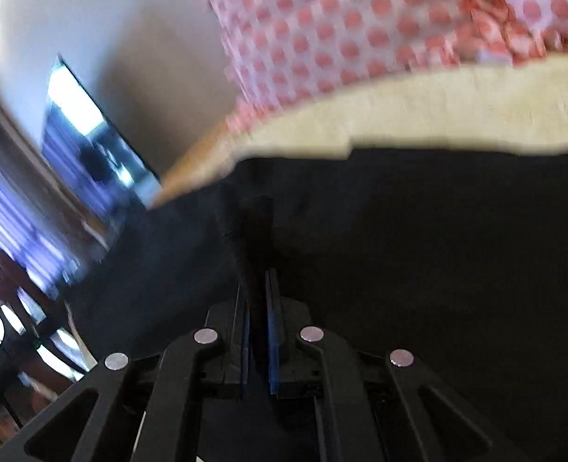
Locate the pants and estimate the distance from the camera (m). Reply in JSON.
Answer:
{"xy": [446, 276], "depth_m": 0.125}

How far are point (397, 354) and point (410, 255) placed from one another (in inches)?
3.27

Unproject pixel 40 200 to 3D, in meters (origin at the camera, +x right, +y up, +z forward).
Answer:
(-2.709, 0.282, 2.359)

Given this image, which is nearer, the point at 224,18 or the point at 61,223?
the point at 224,18

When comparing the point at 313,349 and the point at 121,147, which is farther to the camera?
the point at 121,147

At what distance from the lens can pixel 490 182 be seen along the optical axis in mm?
139

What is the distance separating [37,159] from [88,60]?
96.92 inches

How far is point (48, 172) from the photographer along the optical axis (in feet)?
7.62

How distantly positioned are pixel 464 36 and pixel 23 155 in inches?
142.68

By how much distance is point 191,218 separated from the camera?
32.2 cm

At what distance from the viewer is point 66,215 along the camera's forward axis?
2559 millimetres

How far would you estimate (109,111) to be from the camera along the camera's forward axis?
3.013 ft

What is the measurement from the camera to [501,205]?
12.5cm

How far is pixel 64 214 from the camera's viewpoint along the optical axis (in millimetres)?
2547

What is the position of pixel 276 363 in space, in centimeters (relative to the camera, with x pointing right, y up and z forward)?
(-0.1, -3.6, 7.3)

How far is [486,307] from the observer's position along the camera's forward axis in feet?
0.33

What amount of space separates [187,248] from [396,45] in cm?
34.1

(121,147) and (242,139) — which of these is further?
(121,147)
